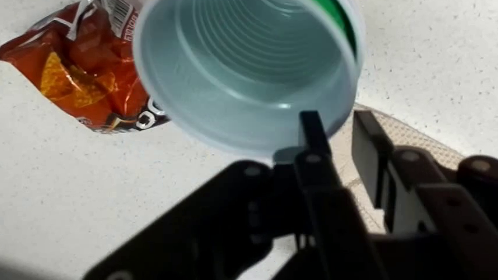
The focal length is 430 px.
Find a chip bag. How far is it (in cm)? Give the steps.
Position in the image: (71, 54)
Opposite edges: (62, 9), (89, 127)
Apparent span = sqrt((89 - 62)**2 + (127 - 9)**2) = 121 px
Real span ~ 8.6 cm
Depth = focal length * real span / apparent span = 430 * 8.6 / 121 = 30.6 cm
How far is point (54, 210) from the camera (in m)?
0.51
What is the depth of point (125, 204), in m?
0.47
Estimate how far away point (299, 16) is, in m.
0.25
